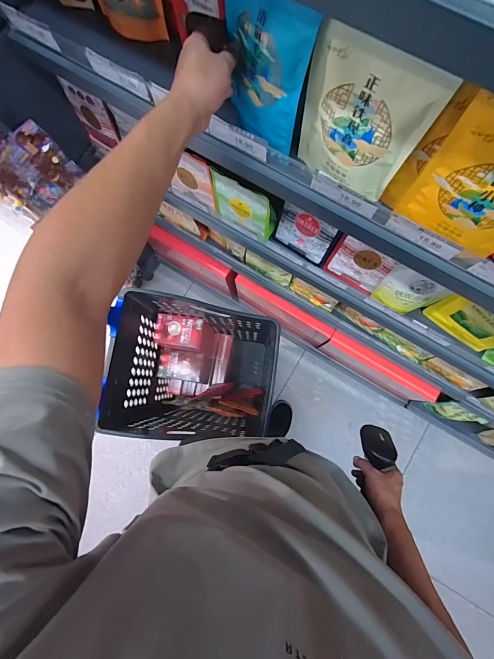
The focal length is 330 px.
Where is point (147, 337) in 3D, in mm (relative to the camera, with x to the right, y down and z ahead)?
(-316, 24, 1057)

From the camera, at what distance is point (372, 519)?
537mm

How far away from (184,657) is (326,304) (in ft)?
2.92

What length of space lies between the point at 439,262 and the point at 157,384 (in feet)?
3.15

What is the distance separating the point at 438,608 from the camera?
0.45m

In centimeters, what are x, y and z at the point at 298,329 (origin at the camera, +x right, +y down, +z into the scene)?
(21.7, -0.1, 140.6)

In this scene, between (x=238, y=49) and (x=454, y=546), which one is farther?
(x=454, y=546)

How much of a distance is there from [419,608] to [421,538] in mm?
1421

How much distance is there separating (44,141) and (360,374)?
1.29 meters

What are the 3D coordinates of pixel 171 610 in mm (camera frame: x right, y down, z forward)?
(-44, 163, 194)

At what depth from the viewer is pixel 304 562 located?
0.28m

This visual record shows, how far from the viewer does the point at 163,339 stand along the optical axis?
3.638ft

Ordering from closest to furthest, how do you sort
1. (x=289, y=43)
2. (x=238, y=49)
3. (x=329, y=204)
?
(x=289, y=43)
(x=238, y=49)
(x=329, y=204)

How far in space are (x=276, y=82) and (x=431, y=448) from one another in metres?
1.48

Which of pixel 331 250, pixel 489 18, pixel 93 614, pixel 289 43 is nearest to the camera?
pixel 93 614

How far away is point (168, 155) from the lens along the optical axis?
35.2cm

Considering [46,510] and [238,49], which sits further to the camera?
[238,49]

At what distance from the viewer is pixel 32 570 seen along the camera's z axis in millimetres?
154

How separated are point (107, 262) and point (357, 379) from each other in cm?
130.2

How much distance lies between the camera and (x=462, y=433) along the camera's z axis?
130.2 cm

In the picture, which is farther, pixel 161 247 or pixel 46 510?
pixel 161 247

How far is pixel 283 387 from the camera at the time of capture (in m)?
1.46

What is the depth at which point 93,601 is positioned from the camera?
16.4cm
